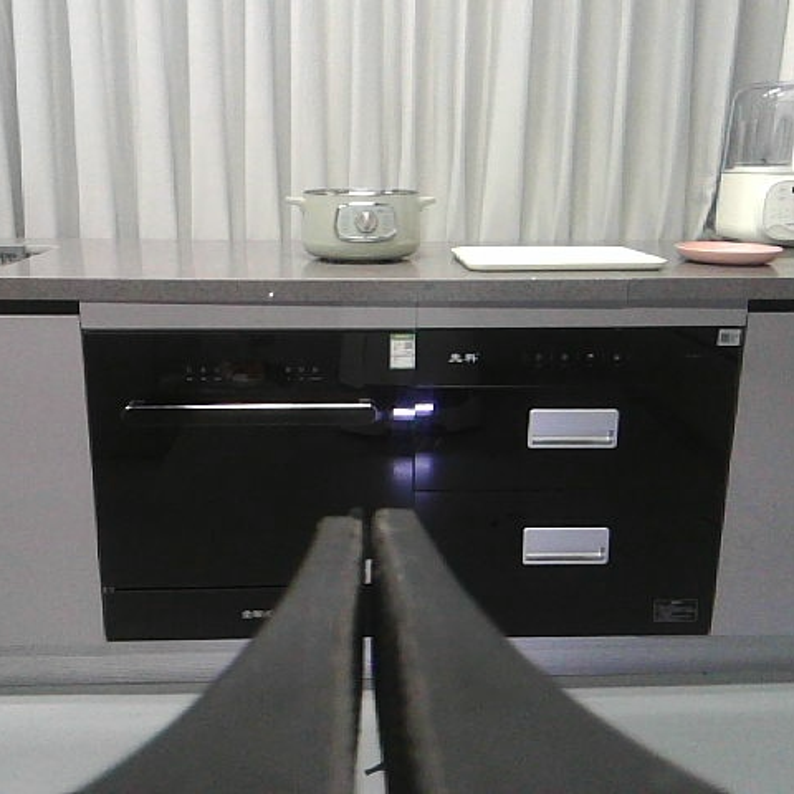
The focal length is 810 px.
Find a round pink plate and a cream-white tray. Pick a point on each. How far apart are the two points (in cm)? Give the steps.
Round pink plate: at (730, 253), depth ~ 154.0 cm
Cream-white tray: at (558, 257), depth ~ 163.4 cm
Offset across the image ~ 29.8 cm
Depth offset = 163.4 - 154.0 = 9.4 cm
Total distance = sqrt(offset across the image**2 + depth offset**2) = sqrt(29.8**2 + 9.4**2) = 31.2 cm
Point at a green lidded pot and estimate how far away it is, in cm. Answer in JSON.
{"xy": [359, 222], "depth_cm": 153.6}
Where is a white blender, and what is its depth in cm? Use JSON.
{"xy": [774, 162], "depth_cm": 186.8}
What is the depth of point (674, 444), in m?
1.50
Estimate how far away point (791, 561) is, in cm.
157.0
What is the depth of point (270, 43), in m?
1.91
